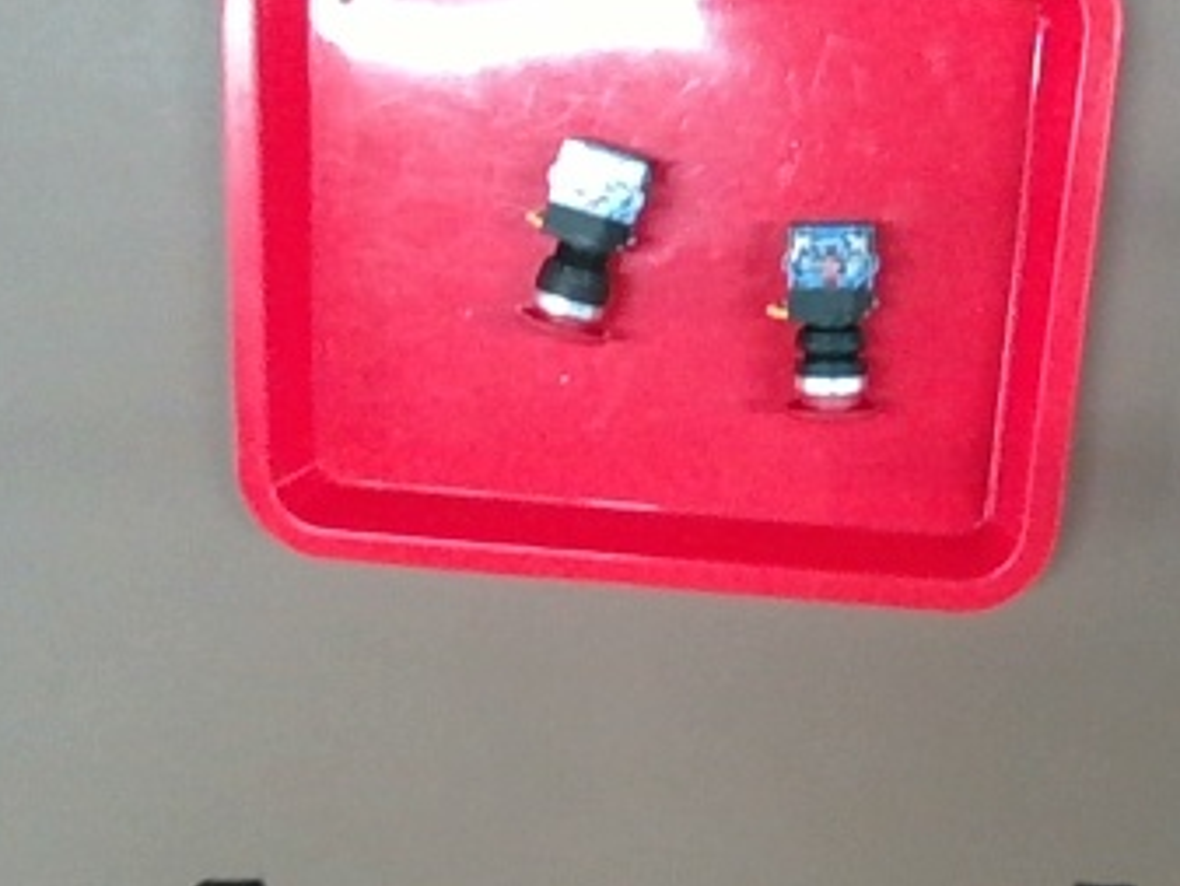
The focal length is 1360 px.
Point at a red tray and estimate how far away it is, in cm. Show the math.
Location: (810, 64)
Opposite edges: (228, 213), (1091, 272)
Span in the image = sqrt((1091 - 228)^2 + (272 - 213)^2) = 865 px
Actual span ≈ 33.4 cm
Distance = focal length * actual span / span in the image = 1360 * 33.4 / 865 = 52.5 cm
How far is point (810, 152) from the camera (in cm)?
53.6
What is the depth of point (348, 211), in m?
0.550
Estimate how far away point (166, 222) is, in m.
0.555
